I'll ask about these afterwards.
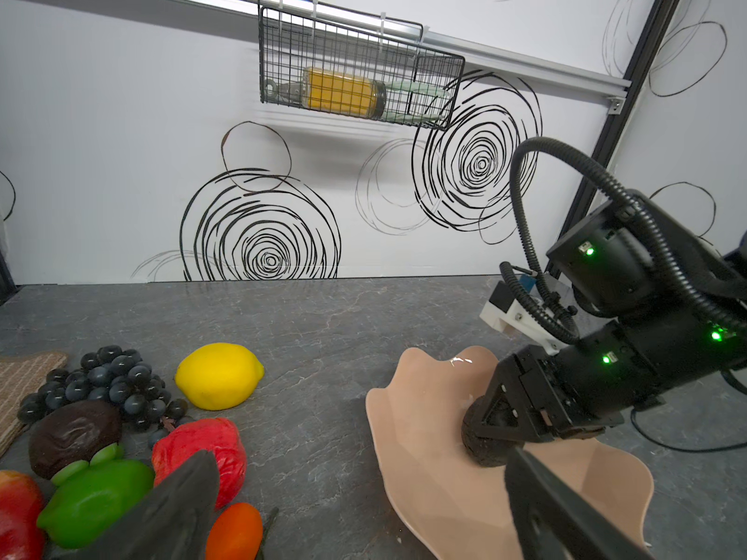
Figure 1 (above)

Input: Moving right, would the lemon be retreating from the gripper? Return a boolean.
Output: False
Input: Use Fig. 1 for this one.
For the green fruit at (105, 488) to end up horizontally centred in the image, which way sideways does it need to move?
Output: Right
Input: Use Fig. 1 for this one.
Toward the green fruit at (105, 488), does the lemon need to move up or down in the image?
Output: Down
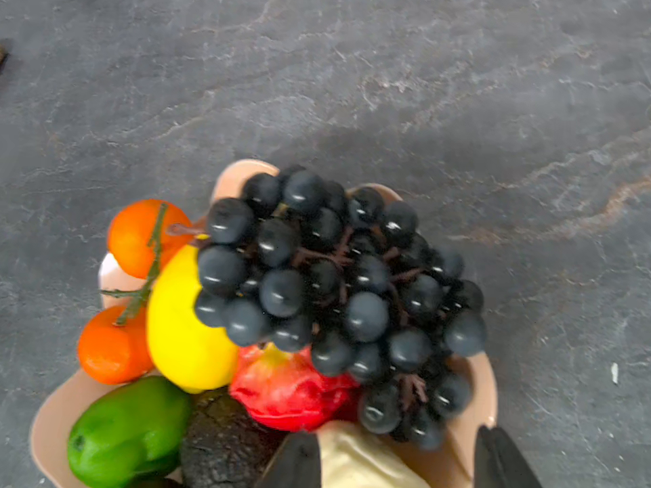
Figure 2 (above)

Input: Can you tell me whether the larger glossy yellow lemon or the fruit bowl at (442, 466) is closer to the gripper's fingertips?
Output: The fruit bowl
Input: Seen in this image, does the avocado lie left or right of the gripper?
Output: Left
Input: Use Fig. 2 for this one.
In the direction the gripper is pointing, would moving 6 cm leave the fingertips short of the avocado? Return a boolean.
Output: True
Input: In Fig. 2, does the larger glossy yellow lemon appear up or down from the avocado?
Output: Up
